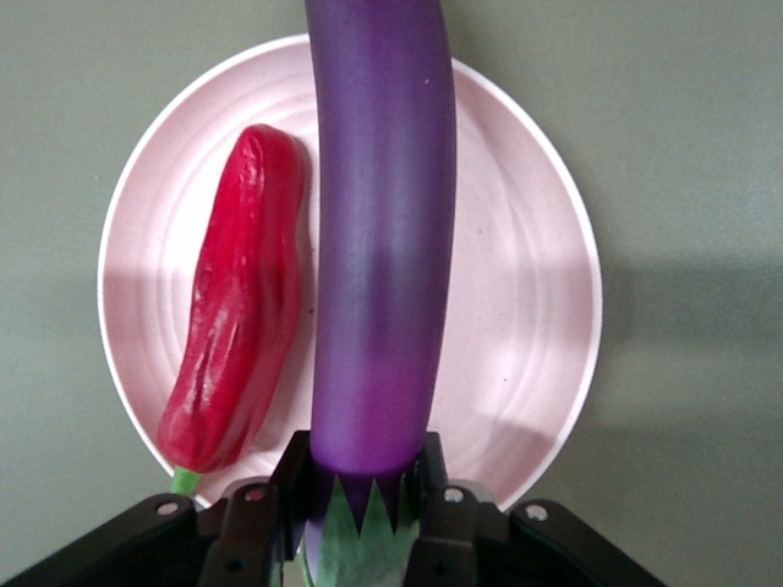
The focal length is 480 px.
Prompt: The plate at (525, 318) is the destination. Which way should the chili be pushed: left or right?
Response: right

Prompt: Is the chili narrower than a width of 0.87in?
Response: No

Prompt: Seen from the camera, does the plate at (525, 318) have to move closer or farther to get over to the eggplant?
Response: closer

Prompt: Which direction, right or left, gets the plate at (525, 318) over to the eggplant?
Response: left

